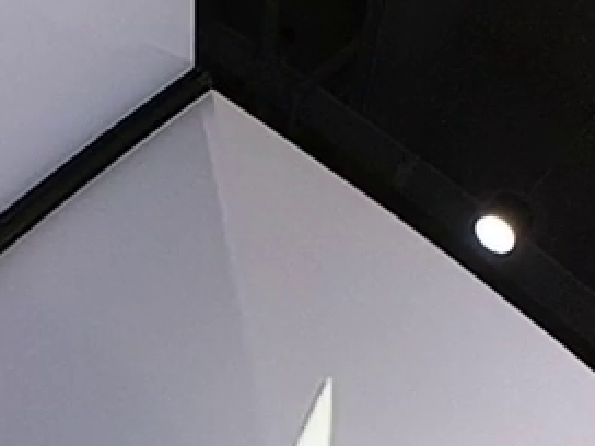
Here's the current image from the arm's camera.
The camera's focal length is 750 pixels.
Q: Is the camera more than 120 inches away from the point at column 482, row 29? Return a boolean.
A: False
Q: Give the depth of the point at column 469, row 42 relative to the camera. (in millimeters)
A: Looks like 2397 millimeters.
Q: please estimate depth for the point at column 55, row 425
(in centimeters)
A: I'd say 78.5 centimeters.
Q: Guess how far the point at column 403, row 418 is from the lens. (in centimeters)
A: It's 81.5 centimeters away.
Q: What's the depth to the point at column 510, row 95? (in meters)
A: Depth: 2.399 meters.
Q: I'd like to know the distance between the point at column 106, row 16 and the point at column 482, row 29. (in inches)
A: approx 68.3 inches
